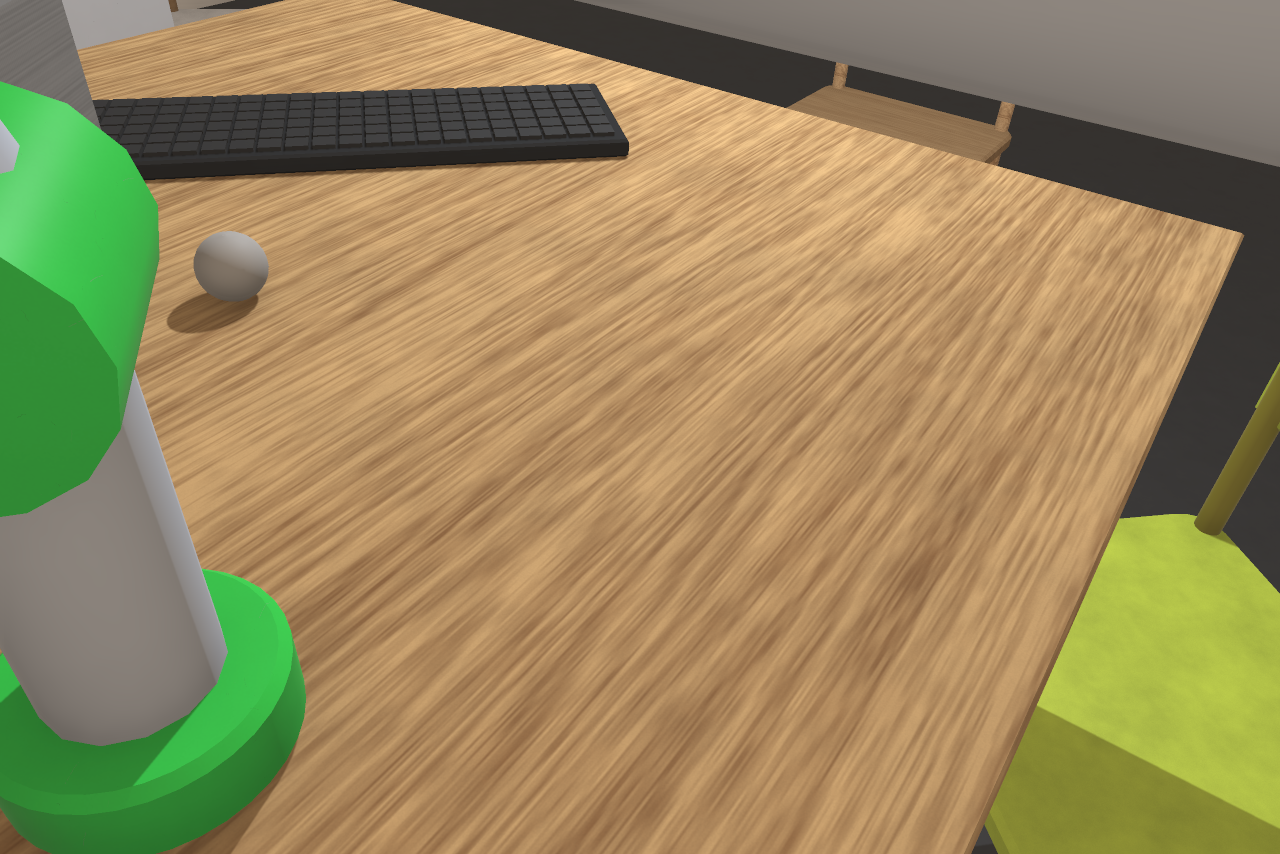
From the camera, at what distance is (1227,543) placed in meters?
1.067

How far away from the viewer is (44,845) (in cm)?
29.7

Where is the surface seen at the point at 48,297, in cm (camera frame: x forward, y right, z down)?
(19.5, -11.9, -2.6)

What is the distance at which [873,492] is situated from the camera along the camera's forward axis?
0.457m

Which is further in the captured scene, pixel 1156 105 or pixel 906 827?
pixel 906 827

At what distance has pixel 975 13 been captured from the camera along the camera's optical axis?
108 mm

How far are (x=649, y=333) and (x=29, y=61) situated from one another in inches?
12.99

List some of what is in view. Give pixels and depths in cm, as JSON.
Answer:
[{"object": "keyboard", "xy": [360, 129], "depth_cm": 73.1}]

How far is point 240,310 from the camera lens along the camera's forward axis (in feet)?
1.824

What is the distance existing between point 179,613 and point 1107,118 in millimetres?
274

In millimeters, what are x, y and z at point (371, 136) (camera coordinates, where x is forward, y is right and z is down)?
(721, -200, -217)

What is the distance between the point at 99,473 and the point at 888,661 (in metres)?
0.281

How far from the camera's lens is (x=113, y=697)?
0.284 meters

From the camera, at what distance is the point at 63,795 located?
0.282m

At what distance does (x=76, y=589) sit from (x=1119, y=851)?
2.636ft

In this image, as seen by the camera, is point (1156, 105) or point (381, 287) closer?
point (1156, 105)

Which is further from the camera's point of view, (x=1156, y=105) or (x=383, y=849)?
(x=383, y=849)

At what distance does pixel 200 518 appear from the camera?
42.2cm
